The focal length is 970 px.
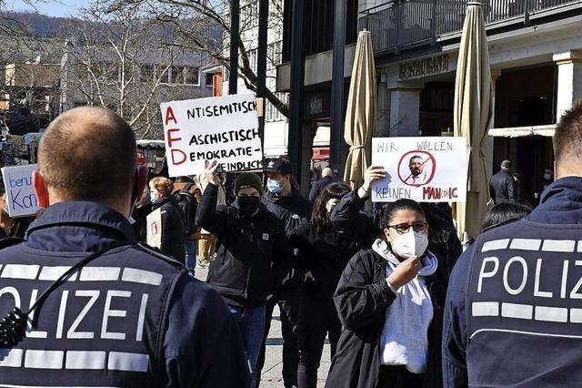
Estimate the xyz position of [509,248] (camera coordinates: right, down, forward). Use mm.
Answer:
(697, 172, 3092)

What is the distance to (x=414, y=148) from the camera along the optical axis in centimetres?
780

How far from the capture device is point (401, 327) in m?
5.19

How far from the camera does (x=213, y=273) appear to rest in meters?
7.56

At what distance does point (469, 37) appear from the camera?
12.6 meters

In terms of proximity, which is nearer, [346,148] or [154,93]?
[346,148]

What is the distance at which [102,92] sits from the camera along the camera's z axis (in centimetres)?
4653

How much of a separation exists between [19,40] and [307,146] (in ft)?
60.0

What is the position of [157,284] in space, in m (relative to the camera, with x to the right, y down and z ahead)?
(-0.32, 0.21, 2.30)

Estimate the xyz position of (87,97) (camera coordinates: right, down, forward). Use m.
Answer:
(-9.26, -4.37, 44.22)

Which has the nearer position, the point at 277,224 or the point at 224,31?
the point at 277,224

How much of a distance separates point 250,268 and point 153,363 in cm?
515

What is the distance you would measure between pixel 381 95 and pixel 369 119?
13492 mm

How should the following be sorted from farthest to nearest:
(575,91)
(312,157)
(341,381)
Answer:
(312,157)
(575,91)
(341,381)

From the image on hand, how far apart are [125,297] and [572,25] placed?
1743 cm

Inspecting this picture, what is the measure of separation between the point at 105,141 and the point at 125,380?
60 cm

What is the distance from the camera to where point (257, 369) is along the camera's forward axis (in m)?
7.81

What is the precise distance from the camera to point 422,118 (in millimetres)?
30172

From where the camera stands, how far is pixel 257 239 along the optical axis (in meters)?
7.51

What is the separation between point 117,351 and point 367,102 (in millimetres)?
12968

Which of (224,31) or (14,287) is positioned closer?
(14,287)

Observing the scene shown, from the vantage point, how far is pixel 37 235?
8.00ft

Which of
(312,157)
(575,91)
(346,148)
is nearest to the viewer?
(575,91)
